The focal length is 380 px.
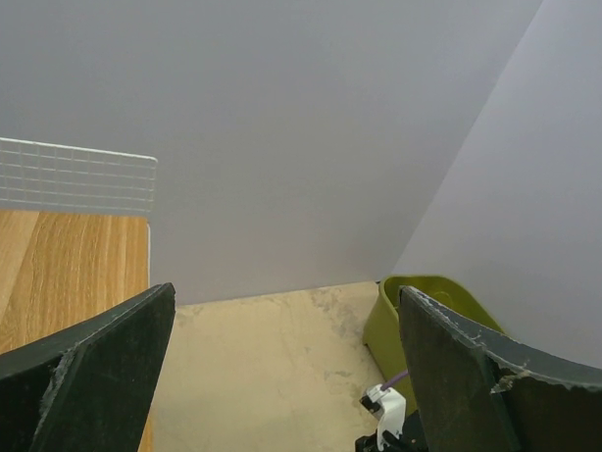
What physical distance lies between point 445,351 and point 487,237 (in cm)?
91.9

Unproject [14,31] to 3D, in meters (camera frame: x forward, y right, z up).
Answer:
(0.449, -0.335, 0.227)

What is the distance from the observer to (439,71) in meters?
0.777

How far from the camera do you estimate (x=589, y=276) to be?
734 millimetres

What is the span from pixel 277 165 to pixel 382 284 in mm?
363

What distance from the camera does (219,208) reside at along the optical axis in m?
0.739

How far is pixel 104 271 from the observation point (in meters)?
0.323

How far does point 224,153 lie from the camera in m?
0.672

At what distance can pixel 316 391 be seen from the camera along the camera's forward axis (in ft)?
2.552

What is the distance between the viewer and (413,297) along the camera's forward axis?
0.416ft

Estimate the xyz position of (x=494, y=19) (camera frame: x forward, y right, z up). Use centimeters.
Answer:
(75.7, 38.9, 41.5)

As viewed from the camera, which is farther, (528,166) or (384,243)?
(384,243)

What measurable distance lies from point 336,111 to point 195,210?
325 mm

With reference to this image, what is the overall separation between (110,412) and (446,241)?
1.019 m

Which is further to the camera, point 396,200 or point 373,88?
point 396,200

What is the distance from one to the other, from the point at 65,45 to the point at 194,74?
163mm

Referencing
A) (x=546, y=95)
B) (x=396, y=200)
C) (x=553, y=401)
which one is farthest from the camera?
(x=396, y=200)

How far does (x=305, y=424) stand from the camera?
0.712 metres

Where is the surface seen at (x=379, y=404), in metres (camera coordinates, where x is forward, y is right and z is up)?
(0.501, 0.105, -0.237)

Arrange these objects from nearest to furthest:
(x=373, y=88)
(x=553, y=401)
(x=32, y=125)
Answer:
(x=553, y=401) < (x=32, y=125) < (x=373, y=88)

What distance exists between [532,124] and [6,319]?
944 mm

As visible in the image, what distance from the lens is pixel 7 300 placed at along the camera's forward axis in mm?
274

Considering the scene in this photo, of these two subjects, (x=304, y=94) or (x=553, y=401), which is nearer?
(x=553, y=401)
